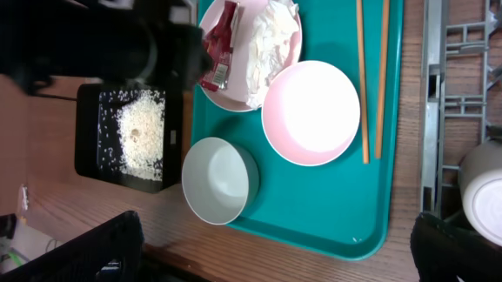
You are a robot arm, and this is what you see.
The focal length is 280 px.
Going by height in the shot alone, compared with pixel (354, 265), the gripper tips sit higher.
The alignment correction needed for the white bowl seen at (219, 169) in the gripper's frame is 8.9 cm to the left and 17.5 cm down.
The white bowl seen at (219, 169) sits 35.6 cm from the gripper's fingertips.
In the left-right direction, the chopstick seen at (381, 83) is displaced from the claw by 11.9 cm to the right.
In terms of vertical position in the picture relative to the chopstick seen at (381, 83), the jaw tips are further down.
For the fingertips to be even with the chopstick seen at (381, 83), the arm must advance 24.2 cm.
